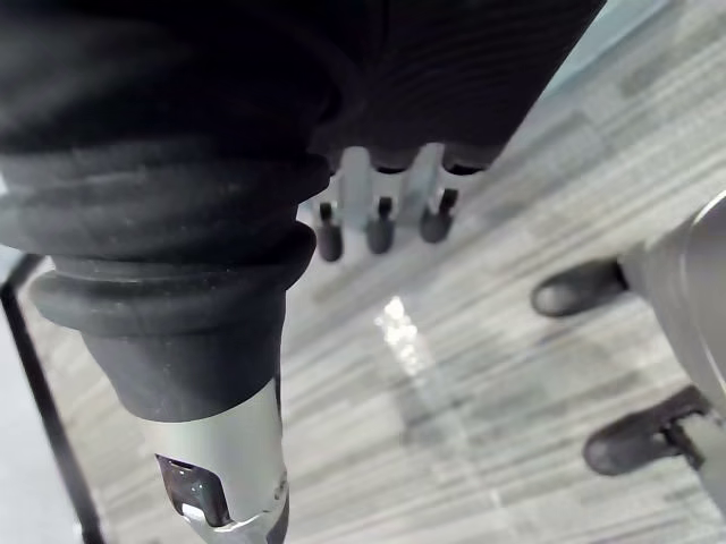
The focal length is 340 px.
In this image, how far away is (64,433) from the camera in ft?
3.571

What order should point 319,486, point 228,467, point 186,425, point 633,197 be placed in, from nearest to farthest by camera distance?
point 186,425
point 228,467
point 633,197
point 319,486

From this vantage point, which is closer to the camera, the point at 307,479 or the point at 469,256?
the point at 469,256

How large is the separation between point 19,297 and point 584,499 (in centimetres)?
172.0

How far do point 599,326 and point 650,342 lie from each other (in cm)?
6.8

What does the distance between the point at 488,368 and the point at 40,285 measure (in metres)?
0.631

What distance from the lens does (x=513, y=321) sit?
58.7 cm

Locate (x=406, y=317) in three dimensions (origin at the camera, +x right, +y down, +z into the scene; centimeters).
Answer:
(10.2, 6.2, 66.3)

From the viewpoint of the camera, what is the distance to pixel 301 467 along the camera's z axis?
772 mm

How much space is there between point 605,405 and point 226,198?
661 mm

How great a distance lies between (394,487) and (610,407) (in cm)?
41.3

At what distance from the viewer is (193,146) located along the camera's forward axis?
6.9 cm

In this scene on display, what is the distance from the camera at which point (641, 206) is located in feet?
1.669

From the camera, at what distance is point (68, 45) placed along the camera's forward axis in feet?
0.170

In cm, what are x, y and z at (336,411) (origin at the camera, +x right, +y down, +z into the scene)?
(-3.8, 27.0, 73.3)

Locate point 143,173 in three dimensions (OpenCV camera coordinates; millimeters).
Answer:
(-42, -23, 69)

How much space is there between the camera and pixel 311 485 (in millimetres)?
763

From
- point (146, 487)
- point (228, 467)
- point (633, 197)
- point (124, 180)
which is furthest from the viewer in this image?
point (146, 487)

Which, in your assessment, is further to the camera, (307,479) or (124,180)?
(307,479)

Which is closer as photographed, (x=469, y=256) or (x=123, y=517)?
(x=469, y=256)

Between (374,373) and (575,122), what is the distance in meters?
0.553

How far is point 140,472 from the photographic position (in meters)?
1.010

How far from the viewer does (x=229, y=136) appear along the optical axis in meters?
0.071
